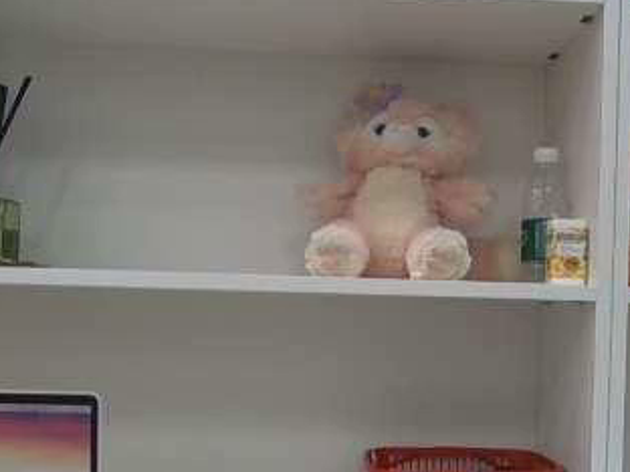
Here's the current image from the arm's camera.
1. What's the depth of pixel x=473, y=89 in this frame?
1149 mm
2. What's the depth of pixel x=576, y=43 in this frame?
1017 mm
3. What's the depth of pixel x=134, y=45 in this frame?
1150 mm
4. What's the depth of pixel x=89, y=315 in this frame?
1125 mm
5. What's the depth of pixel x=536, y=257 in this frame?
984 mm
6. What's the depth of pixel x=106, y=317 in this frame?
1124 mm
